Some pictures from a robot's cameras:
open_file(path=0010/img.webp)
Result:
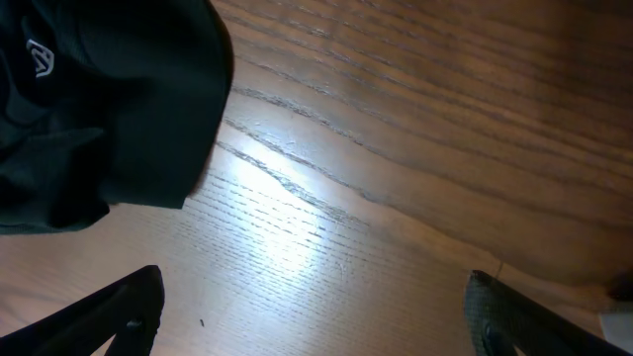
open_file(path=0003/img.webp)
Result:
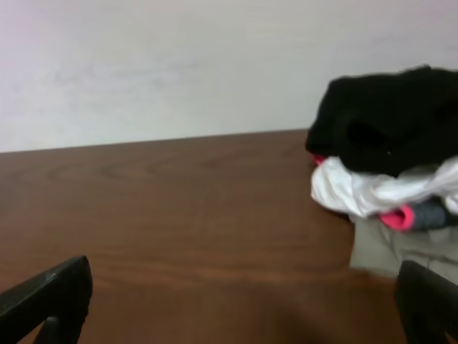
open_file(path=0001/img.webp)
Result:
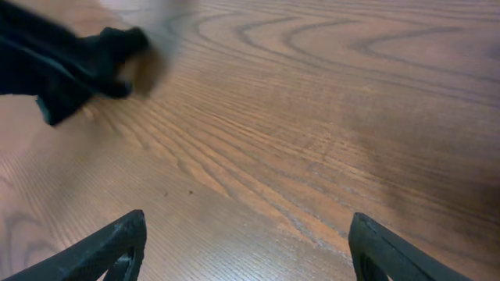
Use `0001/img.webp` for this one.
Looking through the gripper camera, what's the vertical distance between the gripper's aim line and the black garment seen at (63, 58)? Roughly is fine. up 25 millimeters
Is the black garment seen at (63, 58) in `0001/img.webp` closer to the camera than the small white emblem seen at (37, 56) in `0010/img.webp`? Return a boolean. false
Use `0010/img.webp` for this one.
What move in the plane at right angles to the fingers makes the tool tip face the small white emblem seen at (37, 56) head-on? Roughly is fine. left 125 millimeters, up 61 millimeters
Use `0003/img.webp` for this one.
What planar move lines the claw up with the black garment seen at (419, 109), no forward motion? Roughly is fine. right 169 millimeters, up 1 millimeter
